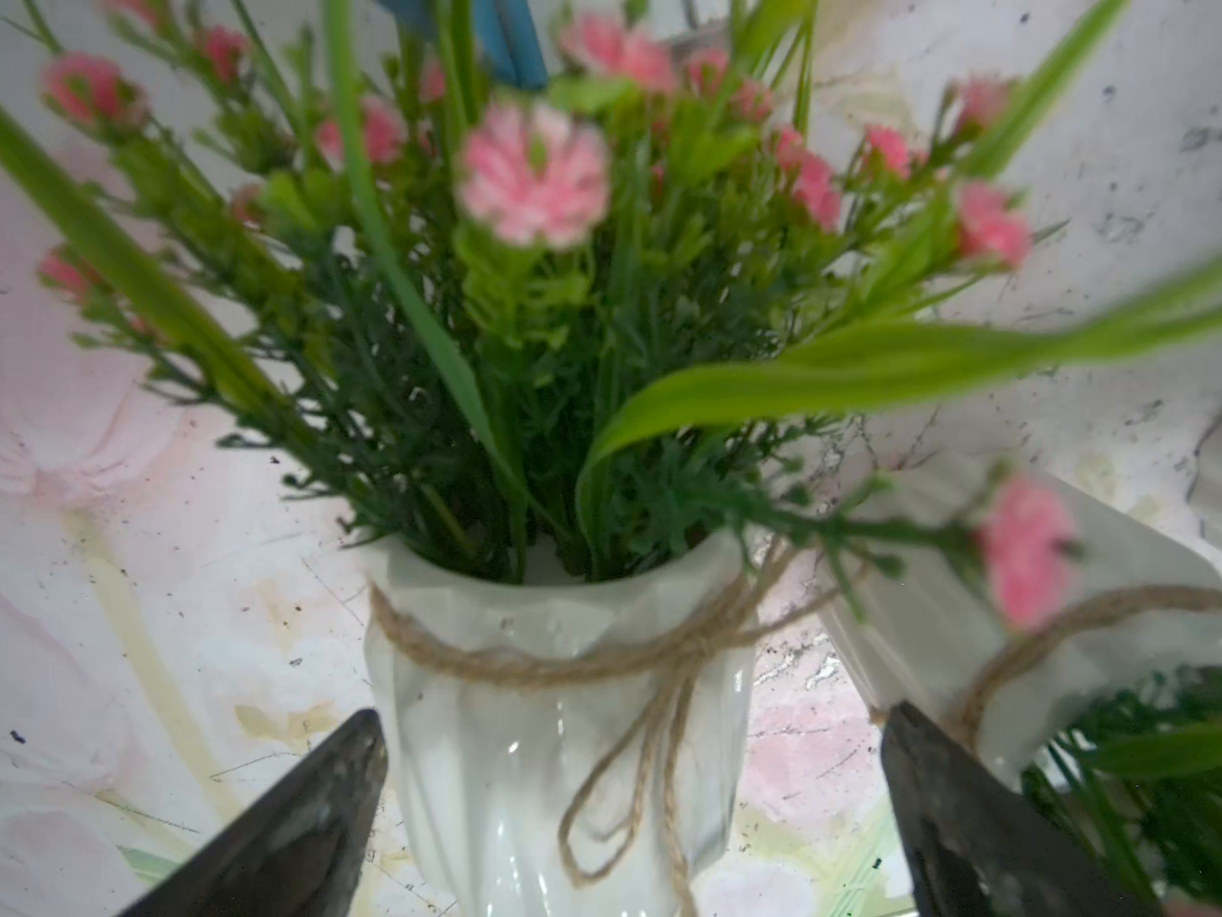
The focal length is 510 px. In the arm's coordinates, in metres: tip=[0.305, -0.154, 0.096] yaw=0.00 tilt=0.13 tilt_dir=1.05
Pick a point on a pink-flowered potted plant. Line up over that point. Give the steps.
Pink-flowered potted plant: pixel (544, 715)
Spot straight below the gripper: (620, 520)
Error right in the picture ≈ -0.015 m
Error up in the picture ≈ 0.012 m, ignoring height (the point only appears below the landing spot because of the viewpoint)
Picture right, in the arm's axes = (cos(yaw), sin(yaw)) = (cos(0.00), sin(0.00)) = (1.000, 0.000)
Picture up, in the arm's axes = (-sin(yaw), cos(yaw)) = (0.000, 1.000)
Move = error right × picture right + error up × picture up = -0.015 × (1.000, 0.000) + 0.012 × (0.000, 1.000) = (-0.015, 0.012) m
New position = tip + move = (0.305, -0.154) + (-0.015, 0.012) = (0.290, -0.142) m
Distance to move = √((-0.015)² + 0.012²) = 0.019 m
Lined up to begin with (within 0.02 m)? 0.019 < 0.02, so yes
